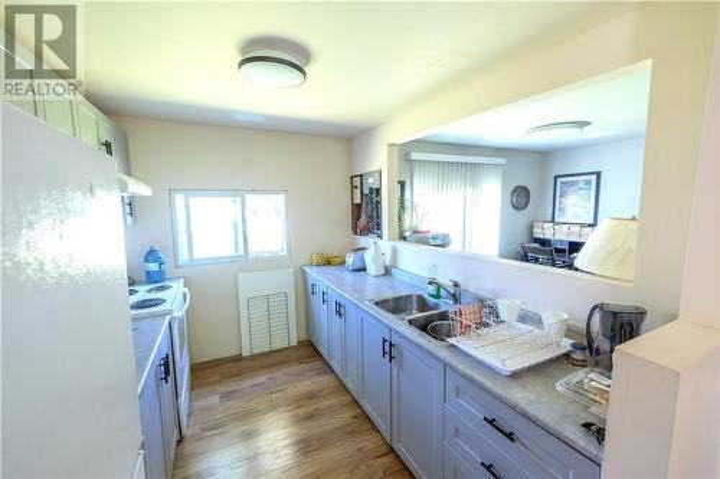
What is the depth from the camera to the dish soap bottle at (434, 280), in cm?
215.8
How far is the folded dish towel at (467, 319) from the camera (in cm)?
158.1
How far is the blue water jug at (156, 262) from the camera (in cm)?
258.4
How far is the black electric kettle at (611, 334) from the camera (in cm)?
117.8
